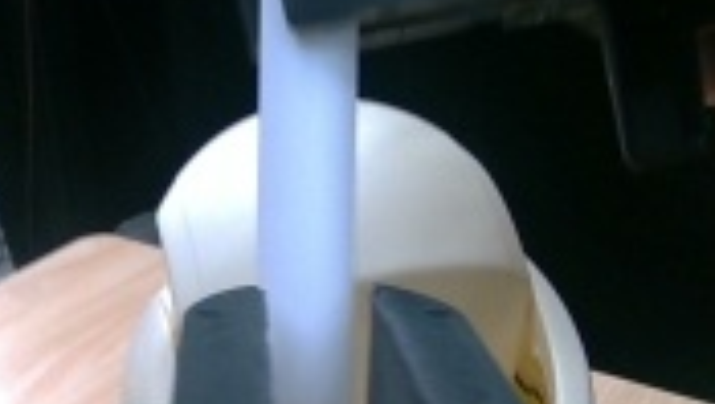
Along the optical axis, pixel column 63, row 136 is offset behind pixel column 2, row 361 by 953mm.
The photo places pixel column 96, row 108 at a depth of 1478mm.
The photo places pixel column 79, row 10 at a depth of 1402mm.
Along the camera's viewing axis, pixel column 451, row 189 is 235mm out.
